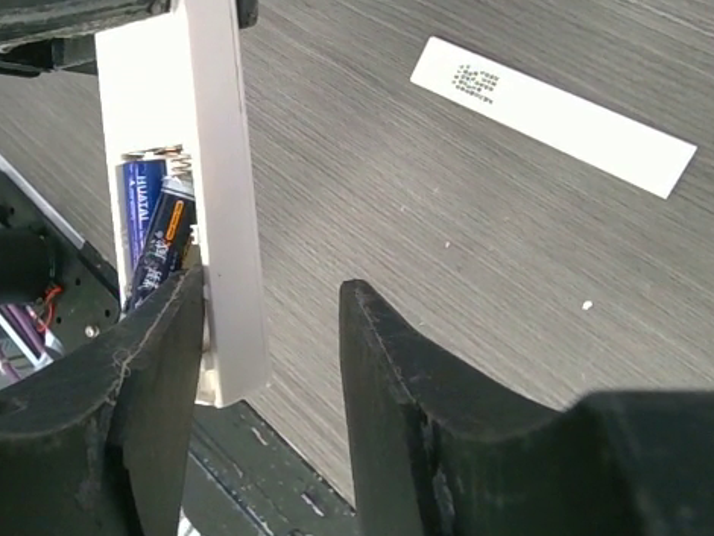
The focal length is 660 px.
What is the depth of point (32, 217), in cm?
55.6
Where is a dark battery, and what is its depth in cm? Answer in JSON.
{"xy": [173, 211], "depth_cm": 14.7}
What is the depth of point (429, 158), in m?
0.387
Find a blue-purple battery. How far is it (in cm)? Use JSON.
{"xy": [143, 170], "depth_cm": 15.2}
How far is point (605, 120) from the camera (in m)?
0.337
